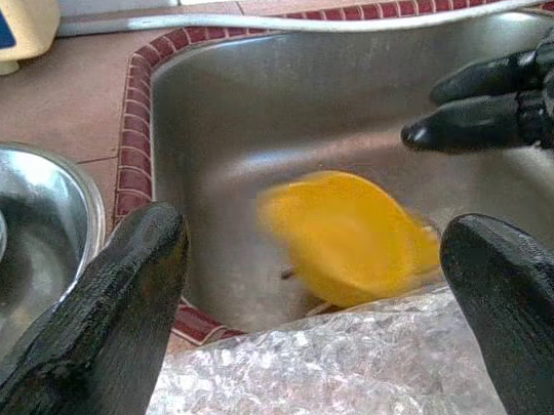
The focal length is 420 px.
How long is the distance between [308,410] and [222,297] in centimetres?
23.5

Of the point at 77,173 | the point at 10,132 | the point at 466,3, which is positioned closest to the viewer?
the point at 77,173

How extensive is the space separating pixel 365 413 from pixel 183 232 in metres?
0.062

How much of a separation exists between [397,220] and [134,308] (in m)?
0.281

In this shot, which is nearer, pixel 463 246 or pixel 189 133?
pixel 463 246

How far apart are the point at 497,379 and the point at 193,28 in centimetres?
37.4

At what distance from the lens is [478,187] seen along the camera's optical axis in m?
0.422

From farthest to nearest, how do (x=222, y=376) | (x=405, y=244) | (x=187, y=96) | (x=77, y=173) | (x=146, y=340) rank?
(x=187, y=96) → (x=405, y=244) → (x=77, y=173) → (x=222, y=376) → (x=146, y=340)

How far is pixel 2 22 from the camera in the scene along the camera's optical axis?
0.265 meters

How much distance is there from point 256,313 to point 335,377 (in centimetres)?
22.5

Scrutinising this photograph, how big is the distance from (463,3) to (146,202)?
39.2 cm

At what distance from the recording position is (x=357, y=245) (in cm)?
31.5

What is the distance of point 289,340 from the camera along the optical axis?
0.113 meters

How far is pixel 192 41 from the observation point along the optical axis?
368 mm

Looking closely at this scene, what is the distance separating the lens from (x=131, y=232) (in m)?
0.086

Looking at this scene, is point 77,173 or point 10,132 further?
point 10,132

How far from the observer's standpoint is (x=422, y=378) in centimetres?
10.5

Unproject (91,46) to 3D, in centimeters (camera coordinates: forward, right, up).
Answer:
(35.1, -15.3, 13.3)

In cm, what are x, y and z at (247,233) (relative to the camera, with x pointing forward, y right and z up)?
(38.3, -2.6, -2.4)

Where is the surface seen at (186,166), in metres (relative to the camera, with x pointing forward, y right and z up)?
(0.382, -0.082, 0.037)

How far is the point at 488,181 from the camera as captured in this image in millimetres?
427

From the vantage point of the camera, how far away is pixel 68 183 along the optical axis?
0.173 metres

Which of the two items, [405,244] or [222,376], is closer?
[222,376]
